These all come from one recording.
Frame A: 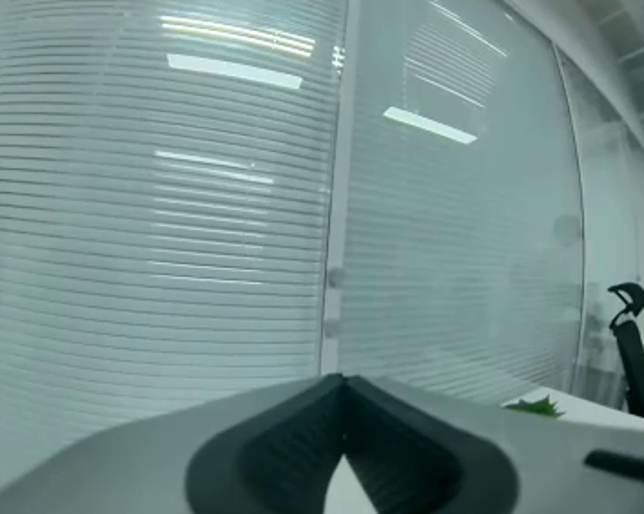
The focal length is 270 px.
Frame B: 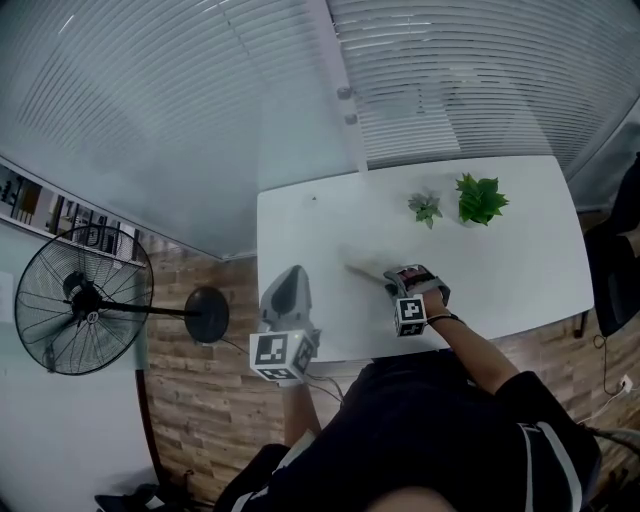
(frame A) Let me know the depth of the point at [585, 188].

~86.1 cm

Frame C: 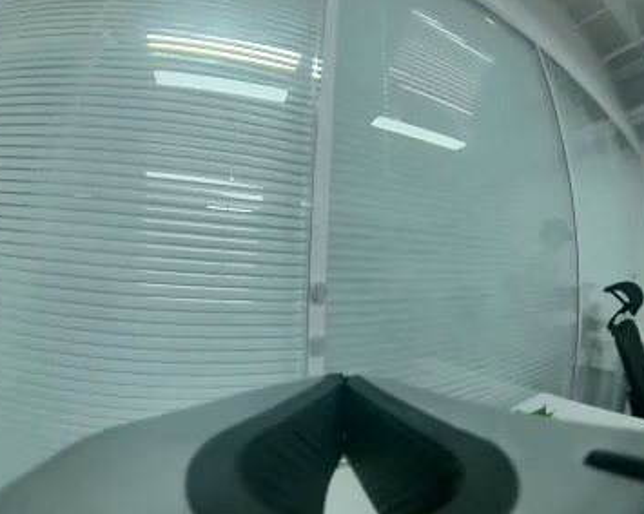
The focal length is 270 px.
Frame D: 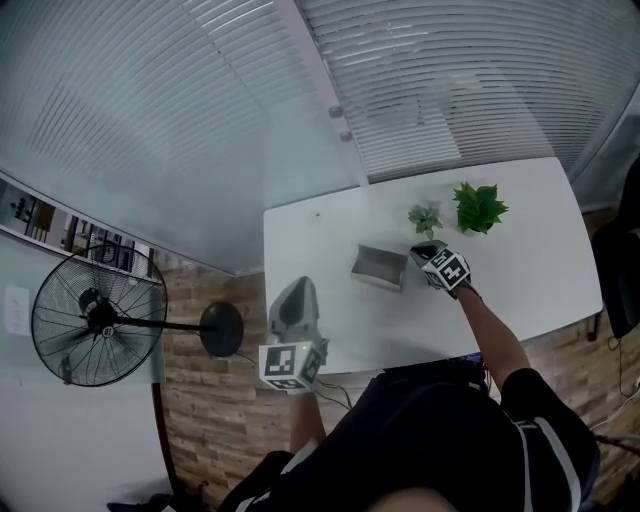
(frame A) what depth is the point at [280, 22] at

~49.1 cm

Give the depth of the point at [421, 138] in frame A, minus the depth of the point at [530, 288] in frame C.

-14.0 cm

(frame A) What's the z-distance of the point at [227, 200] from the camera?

~47.3 cm

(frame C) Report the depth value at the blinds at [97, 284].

~39.8 cm

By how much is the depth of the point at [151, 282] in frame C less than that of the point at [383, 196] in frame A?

12.6 cm

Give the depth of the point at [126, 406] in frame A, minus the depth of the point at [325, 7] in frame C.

-13.4 cm

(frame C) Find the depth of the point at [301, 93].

~52.6 cm

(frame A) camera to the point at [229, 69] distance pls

~46.5 cm

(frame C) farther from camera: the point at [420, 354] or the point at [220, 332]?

The point at [420, 354]

